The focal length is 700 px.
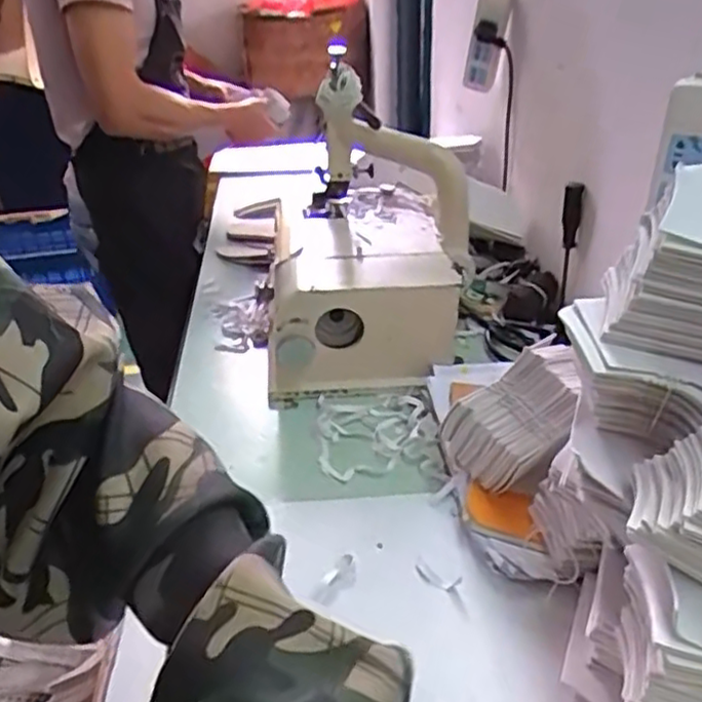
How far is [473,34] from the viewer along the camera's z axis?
1.175 m

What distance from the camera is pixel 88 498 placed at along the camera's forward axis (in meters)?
0.345

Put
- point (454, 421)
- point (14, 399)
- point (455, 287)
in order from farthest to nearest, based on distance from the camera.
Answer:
1. point (455, 287)
2. point (454, 421)
3. point (14, 399)

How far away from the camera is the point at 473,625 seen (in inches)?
23.51

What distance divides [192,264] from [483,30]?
631 millimetres

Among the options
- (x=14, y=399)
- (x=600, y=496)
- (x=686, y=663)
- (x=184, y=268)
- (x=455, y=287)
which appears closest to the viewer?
(x=14, y=399)

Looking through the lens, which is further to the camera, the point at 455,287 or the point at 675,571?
the point at 455,287

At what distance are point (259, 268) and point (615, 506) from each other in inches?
31.16

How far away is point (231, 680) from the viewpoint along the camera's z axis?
0.271 meters

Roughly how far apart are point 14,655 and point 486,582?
1.261 feet

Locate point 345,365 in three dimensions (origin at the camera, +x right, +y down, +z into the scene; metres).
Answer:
(-0.007, 0.018, 0.859)

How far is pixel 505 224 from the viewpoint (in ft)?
3.585

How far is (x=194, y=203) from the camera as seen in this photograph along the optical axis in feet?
4.245

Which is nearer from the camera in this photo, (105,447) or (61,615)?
(105,447)

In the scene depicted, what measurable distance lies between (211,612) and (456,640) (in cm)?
35.9

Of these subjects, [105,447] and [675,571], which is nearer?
[105,447]

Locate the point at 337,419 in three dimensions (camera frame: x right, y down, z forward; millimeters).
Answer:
(-16, 80, 823)

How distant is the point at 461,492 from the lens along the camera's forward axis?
70.9 cm

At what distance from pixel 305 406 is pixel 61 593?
0.487 m

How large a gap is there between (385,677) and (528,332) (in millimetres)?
742

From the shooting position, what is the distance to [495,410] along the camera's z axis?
27.08 inches

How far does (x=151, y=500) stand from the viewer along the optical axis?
33.4 cm

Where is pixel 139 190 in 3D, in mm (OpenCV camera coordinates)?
(-365, -277, 1209)
